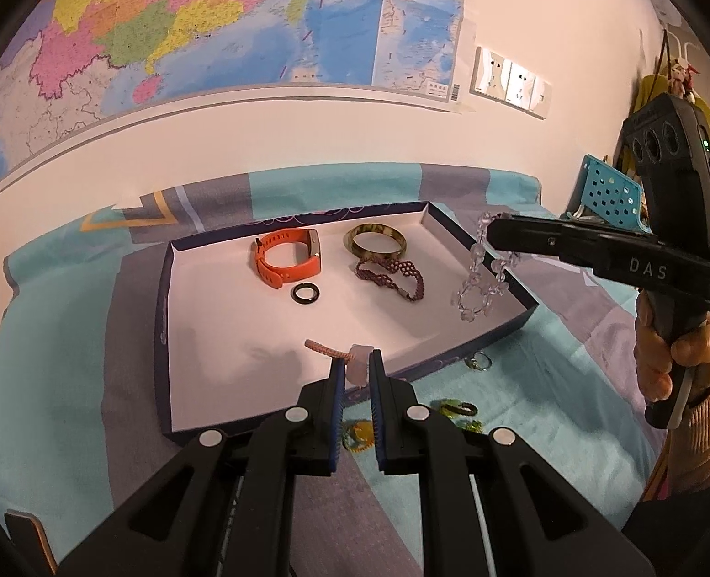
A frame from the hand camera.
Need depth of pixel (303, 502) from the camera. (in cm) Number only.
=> 12.1
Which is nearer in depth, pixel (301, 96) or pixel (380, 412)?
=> pixel (380, 412)
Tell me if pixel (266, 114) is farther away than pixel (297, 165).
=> No.
